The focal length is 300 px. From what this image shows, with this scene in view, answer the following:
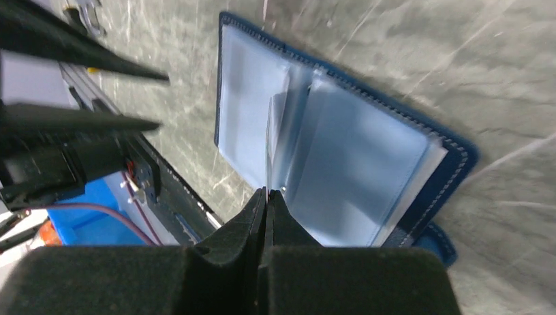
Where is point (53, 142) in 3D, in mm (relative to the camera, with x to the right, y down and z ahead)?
(-100, -7, 130)

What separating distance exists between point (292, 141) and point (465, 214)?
8.9 cm

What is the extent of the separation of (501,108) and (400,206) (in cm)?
5.6

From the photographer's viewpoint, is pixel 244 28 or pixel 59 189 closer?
pixel 244 28

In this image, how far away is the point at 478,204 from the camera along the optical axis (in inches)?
4.54

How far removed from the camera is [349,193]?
0.15m

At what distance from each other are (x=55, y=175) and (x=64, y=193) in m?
0.03

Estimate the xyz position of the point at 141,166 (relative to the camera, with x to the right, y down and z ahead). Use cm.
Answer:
(-18.1, 1.2, 39.2)

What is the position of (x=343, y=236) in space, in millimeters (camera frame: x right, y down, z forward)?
(37, 44, 164)

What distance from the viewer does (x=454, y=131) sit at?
11.3 cm

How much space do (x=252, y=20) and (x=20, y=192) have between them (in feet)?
1.05

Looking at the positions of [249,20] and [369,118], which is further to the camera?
[249,20]

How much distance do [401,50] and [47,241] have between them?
94.9cm

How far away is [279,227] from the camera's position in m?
0.09

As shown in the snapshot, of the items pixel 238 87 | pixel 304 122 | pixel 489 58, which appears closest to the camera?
pixel 489 58

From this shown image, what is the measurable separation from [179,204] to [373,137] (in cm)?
29.0

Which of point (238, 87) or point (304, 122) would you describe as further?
point (238, 87)

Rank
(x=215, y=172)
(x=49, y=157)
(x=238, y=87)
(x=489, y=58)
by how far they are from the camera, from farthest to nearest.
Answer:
1. (x=49, y=157)
2. (x=215, y=172)
3. (x=238, y=87)
4. (x=489, y=58)

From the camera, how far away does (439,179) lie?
118 millimetres

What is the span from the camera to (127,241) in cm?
56.3

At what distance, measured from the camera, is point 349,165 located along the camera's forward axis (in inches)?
5.73

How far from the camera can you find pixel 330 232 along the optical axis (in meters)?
0.17

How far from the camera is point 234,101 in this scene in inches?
7.58
